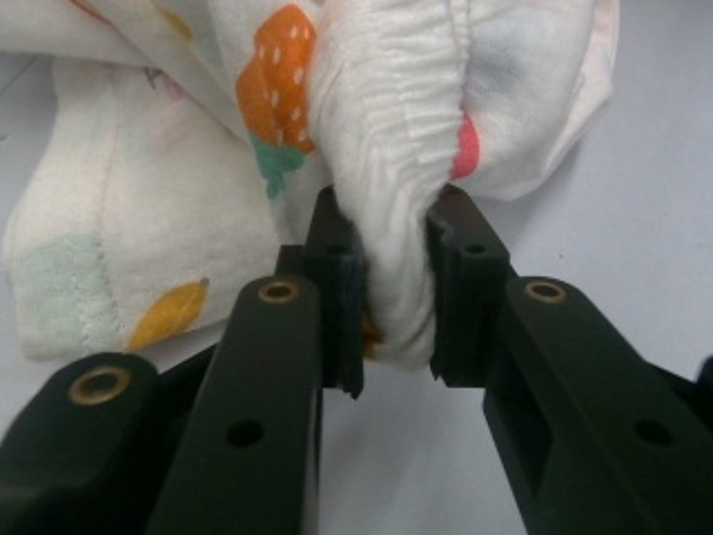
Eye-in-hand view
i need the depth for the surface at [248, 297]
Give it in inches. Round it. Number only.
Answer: 3
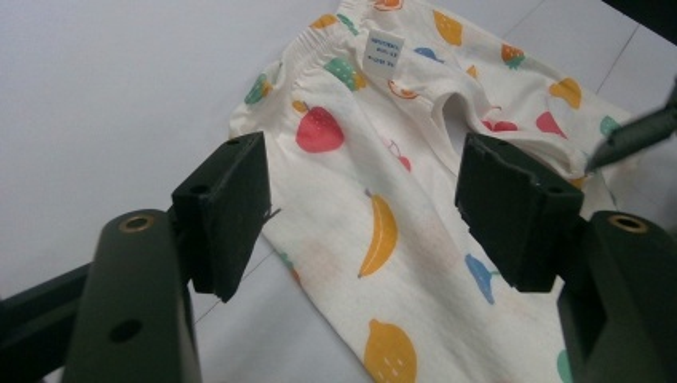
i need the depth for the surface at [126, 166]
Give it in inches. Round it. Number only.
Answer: 7
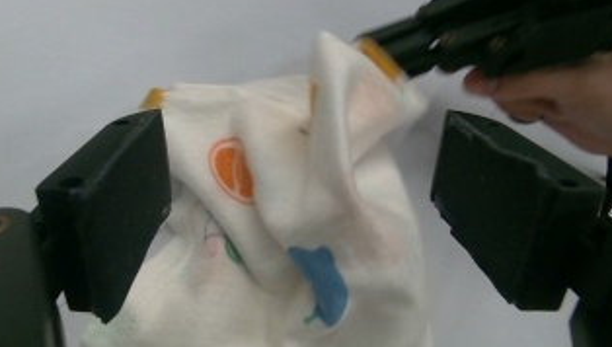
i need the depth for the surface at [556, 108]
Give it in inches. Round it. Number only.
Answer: 10
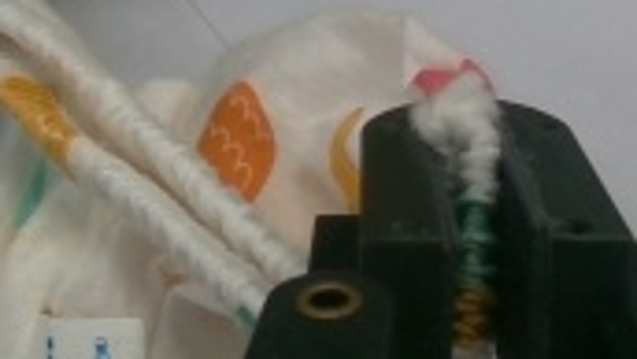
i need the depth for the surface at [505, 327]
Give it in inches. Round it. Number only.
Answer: 4
